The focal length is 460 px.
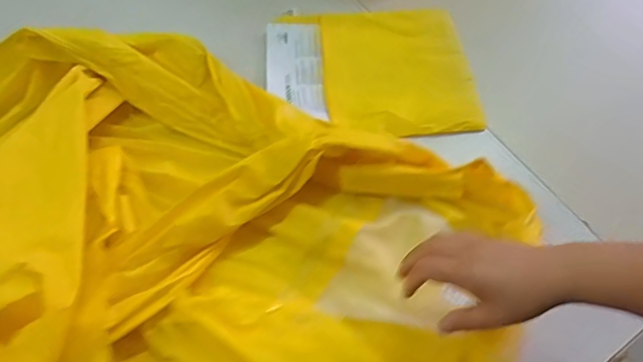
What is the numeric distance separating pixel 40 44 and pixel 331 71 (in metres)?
0.41

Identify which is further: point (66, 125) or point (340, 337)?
point (66, 125)

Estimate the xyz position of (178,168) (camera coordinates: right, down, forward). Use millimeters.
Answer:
(-195, -17, 642)

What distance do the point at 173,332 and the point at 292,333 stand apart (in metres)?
0.13

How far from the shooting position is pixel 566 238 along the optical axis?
2.093ft

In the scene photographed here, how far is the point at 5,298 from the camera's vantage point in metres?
0.43

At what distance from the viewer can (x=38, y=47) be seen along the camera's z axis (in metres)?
0.66

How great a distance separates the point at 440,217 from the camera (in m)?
0.57

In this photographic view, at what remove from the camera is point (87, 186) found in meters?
0.55

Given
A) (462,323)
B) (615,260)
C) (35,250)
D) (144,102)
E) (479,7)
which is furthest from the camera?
(479,7)

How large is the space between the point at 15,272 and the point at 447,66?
60.1 centimetres

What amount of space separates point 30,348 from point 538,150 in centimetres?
113.0

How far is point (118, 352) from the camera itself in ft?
1.66

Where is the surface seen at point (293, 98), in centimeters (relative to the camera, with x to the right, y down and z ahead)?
(-4.1, -12.2, 69.0)

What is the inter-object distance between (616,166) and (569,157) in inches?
4.75

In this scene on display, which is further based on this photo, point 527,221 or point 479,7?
point 479,7

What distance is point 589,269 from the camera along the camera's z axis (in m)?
0.36

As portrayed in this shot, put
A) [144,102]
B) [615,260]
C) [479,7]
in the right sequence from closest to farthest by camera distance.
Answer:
[615,260] < [144,102] < [479,7]

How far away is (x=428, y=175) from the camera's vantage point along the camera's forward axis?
1.923ft

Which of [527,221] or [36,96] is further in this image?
[36,96]

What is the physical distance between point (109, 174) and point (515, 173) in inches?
21.33

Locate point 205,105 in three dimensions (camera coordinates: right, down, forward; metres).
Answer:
(-0.162, -0.107, 0.655)

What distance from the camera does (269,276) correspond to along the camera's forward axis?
557 millimetres
